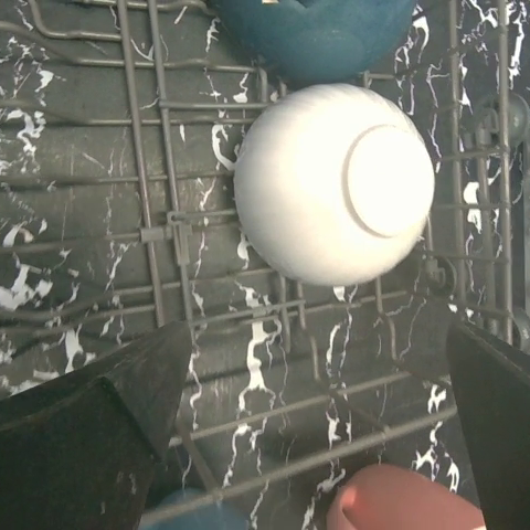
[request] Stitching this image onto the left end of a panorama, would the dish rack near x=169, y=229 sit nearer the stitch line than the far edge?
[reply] no
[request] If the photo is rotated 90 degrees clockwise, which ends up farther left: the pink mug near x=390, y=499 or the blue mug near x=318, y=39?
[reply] the pink mug
